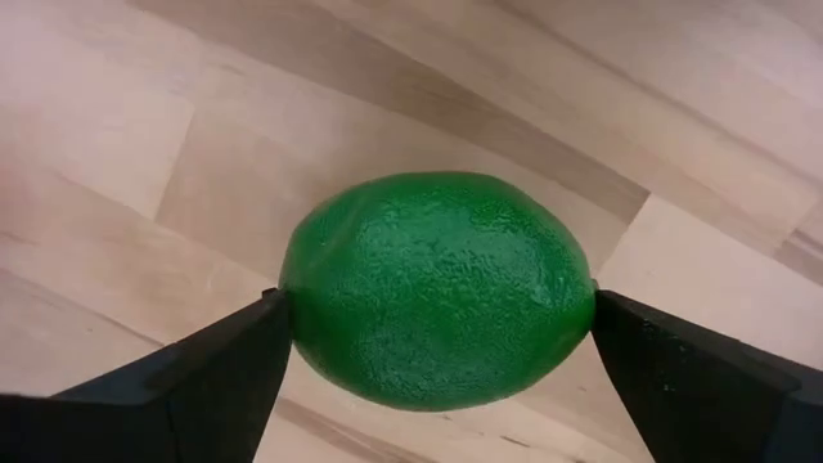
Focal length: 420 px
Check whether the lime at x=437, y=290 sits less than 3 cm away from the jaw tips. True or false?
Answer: True
